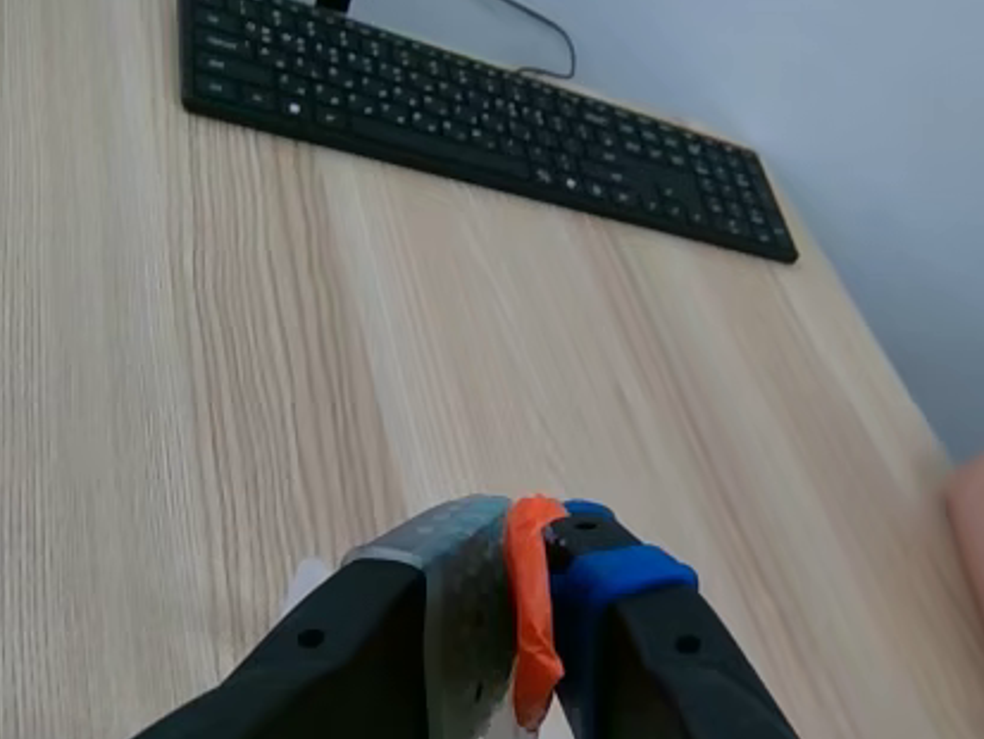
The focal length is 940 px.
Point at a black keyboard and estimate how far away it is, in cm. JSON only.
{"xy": [277, 65], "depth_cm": 50.8}
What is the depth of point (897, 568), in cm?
52.6
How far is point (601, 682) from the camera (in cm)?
10.7
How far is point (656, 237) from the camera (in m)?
0.618
